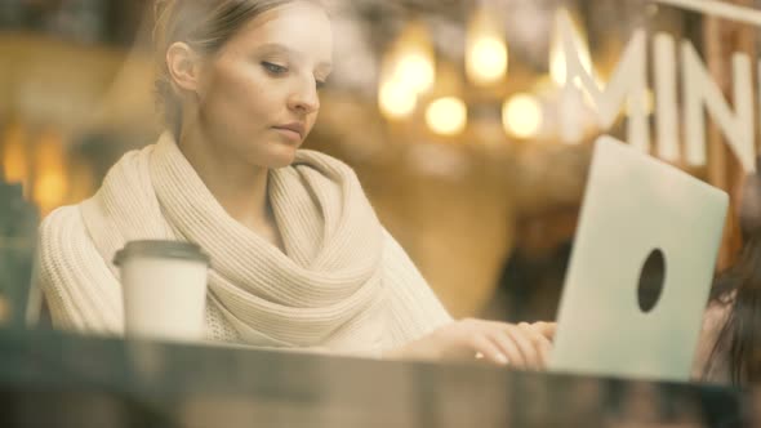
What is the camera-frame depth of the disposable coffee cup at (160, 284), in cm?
251.6
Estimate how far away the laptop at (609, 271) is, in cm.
266.1
